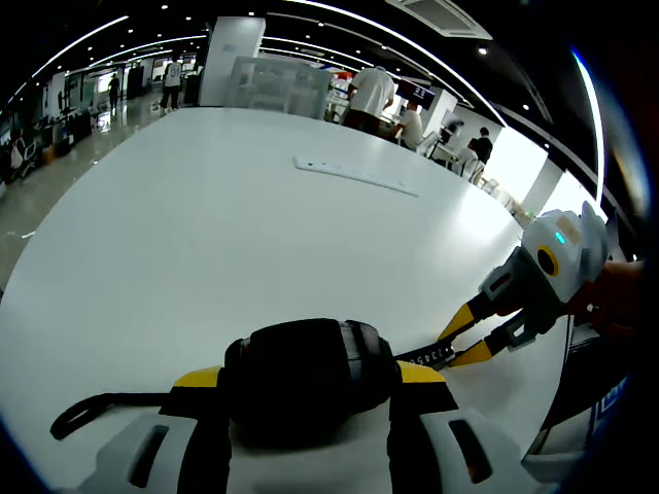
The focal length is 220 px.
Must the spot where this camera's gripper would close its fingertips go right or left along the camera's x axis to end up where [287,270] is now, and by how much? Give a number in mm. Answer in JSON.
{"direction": "left", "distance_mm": 30}

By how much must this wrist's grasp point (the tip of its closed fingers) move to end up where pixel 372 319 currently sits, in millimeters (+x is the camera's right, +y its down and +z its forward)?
(45, -6, 69)

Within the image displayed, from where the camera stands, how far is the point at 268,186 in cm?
28.4

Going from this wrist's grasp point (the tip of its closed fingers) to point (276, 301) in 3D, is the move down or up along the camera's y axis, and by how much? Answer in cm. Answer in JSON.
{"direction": "up", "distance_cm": 2.5}

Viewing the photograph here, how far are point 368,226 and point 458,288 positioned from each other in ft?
0.496

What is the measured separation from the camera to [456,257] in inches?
11.78

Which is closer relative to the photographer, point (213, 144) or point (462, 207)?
point (213, 144)

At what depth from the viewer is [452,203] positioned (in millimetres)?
484

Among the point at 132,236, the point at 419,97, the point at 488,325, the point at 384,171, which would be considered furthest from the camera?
the point at 419,97

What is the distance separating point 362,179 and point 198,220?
297mm

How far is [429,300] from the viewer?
0.719 ft

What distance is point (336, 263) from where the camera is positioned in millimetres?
218

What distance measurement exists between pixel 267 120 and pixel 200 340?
2.066ft

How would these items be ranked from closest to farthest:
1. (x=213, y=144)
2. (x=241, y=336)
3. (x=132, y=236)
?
(x=241, y=336), (x=132, y=236), (x=213, y=144)

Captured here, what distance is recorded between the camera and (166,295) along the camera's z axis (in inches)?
5.73

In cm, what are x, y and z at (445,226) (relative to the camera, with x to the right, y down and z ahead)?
(24.4, -6.3, 36.1)

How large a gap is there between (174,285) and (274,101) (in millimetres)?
1056

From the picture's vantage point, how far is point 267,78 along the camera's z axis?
29.98 inches

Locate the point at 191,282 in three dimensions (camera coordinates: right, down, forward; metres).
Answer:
(-0.105, 0.019, 0.161)

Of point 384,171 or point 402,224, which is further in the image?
point 384,171

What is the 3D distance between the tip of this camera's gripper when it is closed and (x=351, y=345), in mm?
49

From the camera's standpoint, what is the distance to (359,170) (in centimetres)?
41.6

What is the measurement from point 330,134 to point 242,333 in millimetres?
613

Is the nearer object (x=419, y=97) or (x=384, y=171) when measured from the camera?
(x=384, y=171)

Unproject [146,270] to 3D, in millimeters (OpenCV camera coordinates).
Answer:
(-153, 9, 153)

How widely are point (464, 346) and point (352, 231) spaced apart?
0.629 ft

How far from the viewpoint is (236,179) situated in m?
0.279
